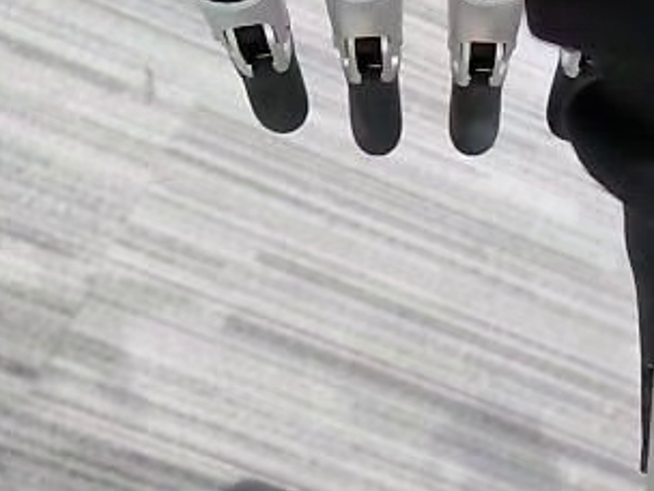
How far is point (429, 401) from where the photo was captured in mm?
565

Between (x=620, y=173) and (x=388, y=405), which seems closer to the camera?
(x=620, y=173)

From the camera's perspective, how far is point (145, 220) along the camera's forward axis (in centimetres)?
62.8

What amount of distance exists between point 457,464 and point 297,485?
137 millimetres

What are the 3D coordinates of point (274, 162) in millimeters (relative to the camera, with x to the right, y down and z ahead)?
(-47, -78, 650)

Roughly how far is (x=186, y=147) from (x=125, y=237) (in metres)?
0.102

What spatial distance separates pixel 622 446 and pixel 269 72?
52.3 cm

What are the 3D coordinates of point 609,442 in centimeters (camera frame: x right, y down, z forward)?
(25.9, 18.0, 55.3)

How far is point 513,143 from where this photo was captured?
0.668 metres

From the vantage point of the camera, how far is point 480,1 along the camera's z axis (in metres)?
0.153

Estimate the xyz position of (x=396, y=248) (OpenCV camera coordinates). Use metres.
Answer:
(0.068, 0.003, 0.619)

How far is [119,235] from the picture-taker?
624mm

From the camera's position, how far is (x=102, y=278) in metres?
0.610

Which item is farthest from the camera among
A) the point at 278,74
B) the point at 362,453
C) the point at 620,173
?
the point at 362,453

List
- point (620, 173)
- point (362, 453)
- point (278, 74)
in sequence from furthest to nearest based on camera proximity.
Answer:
point (362, 453) → point (278, 74) → point (620, 173)

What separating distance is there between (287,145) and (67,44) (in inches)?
8.84

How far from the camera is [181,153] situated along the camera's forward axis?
651mm

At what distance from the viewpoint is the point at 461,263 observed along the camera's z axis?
61.5 cm

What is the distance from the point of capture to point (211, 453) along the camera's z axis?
55.3 cm

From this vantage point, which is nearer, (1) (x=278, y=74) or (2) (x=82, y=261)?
(1) (x=278, y=74)

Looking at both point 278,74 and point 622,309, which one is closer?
point 278,74

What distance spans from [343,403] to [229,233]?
0.617ft

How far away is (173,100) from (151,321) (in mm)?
217
